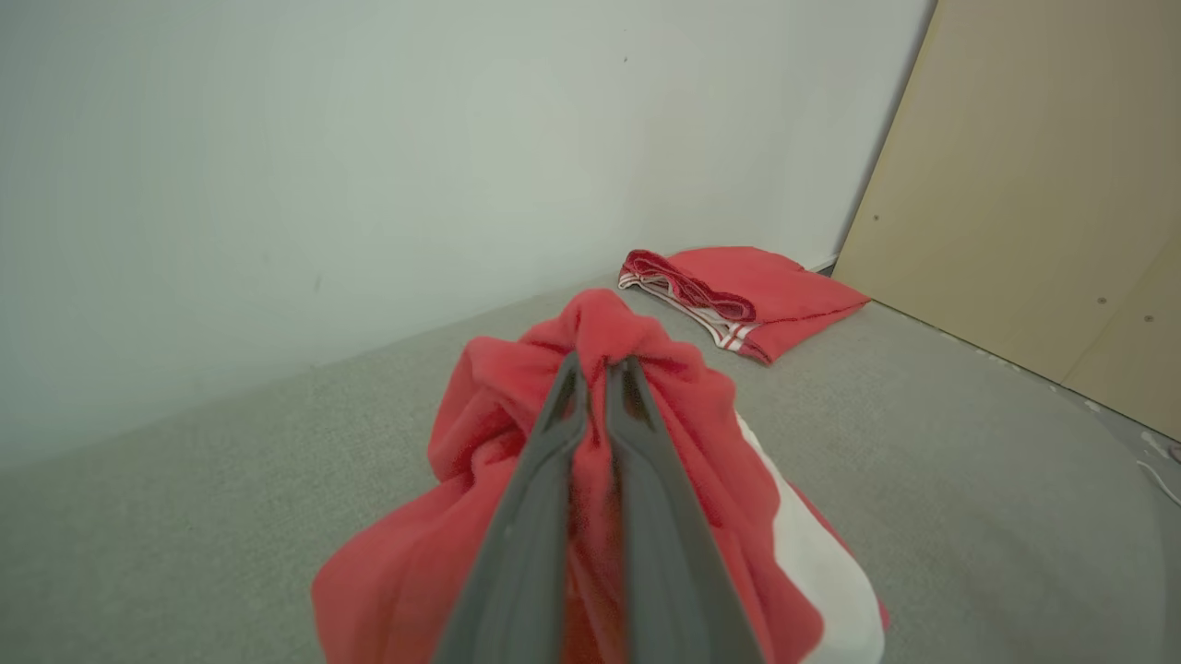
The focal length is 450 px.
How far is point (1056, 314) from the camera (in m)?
0.872
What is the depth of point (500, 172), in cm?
49.5
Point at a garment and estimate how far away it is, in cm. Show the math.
Position in the image: (764, 302)
Opposite edges: (641, 250), (817, 332)
Apparent size = √((817 - 641)² + (332 - 250)²) = 194 px
Actual size ≈ 17.7 cm
Distance from the camera = focal length · actual size / apparent size = 450 · 17.7 / 194 = 41.1 cm
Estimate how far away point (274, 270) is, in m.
0.392
